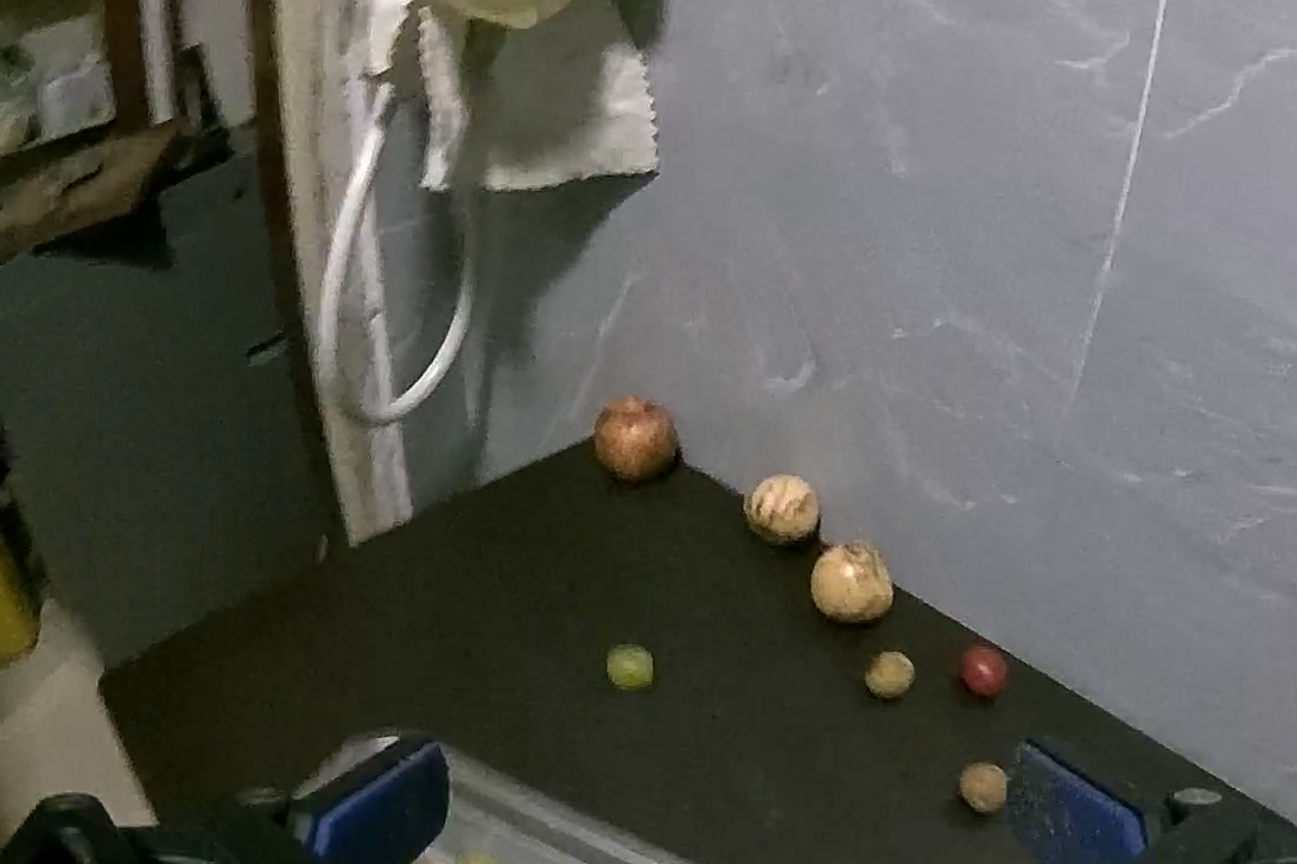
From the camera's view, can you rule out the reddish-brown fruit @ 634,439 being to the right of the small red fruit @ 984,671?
yes
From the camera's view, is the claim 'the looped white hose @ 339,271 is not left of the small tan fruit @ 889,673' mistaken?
yes
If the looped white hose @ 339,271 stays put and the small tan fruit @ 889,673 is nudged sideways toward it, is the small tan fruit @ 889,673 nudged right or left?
left
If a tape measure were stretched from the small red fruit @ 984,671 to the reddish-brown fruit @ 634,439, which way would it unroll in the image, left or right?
left
